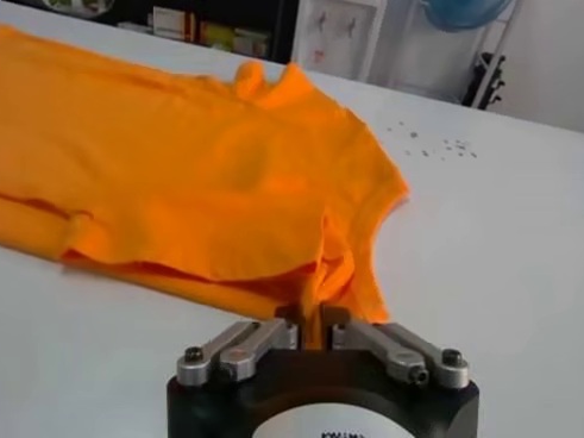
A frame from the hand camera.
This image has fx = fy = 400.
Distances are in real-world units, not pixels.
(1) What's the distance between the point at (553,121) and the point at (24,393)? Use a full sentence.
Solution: The distance from the point at (553,121) to the point at (24,393) is 2.19m.
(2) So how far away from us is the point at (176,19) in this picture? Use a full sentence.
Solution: The point at (176,19) is at a depth of 1.58m.
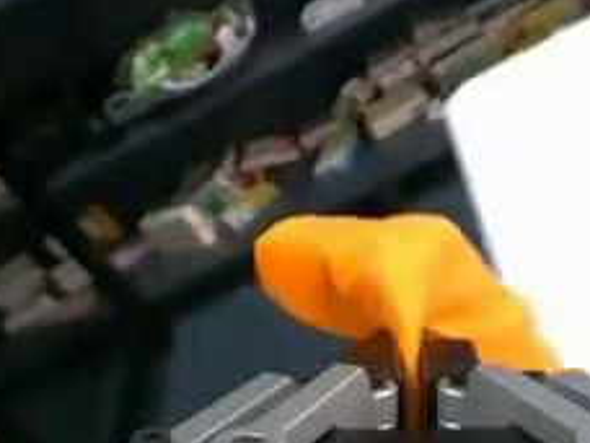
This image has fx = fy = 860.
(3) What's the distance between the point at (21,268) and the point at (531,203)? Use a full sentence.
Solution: The distance from the point at (21,268) to the point at (531,203) is 1.97m.
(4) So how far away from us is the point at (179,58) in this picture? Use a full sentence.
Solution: The point at (179,58) is at a depth of 1.70m.
